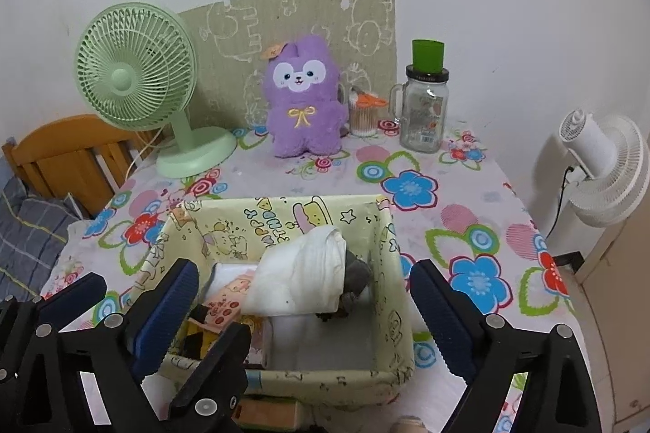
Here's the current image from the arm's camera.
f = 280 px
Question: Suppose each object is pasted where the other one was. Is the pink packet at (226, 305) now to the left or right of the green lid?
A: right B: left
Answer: A: right

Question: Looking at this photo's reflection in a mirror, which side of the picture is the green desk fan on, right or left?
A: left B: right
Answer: B: right

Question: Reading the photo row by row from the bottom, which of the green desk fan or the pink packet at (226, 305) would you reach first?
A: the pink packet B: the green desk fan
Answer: A: the pink packet

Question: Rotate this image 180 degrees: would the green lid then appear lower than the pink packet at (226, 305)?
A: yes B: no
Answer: A: yes

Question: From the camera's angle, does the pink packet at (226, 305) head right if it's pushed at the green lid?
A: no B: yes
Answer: B: yes

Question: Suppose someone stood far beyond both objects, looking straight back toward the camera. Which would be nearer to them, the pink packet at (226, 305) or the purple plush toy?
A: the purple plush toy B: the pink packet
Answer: A: the purple plush toy

